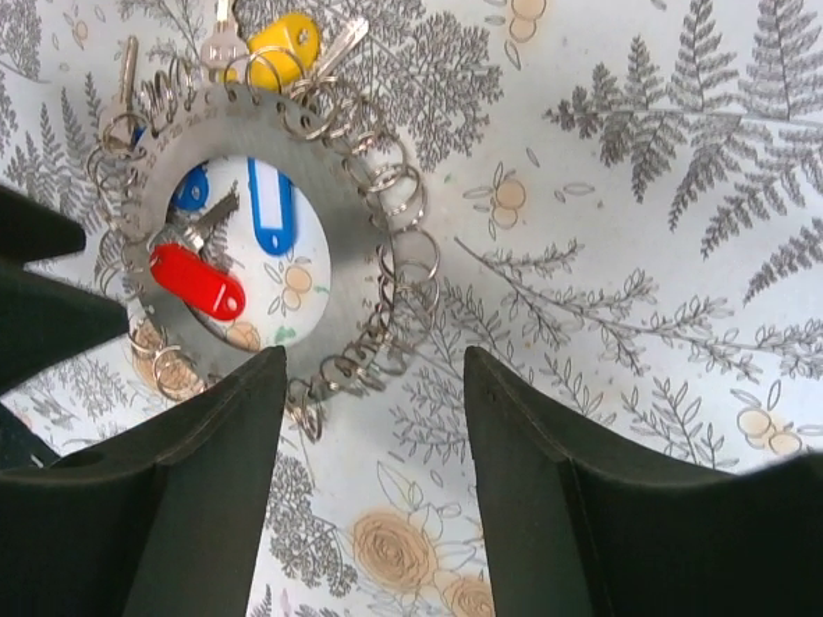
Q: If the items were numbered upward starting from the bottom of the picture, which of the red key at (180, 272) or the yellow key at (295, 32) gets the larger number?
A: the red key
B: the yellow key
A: B
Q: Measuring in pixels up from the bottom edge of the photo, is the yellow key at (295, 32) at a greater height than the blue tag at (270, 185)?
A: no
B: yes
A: B
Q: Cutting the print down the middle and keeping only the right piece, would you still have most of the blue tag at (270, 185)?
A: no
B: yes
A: A
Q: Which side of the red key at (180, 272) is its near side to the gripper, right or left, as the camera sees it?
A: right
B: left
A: A
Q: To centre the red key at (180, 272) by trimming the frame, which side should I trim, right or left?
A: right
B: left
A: A
